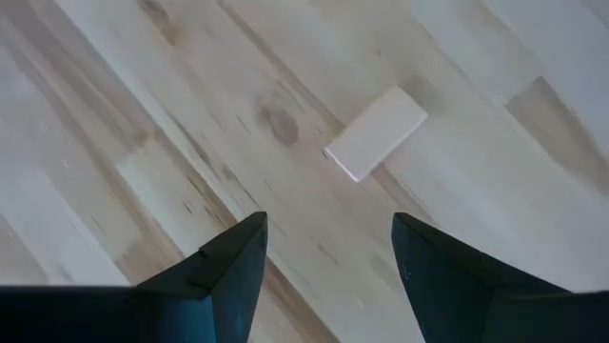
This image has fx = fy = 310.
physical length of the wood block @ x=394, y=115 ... 6.1cm
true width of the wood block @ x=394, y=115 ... 3.0cm
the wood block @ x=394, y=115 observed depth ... 19.2cm
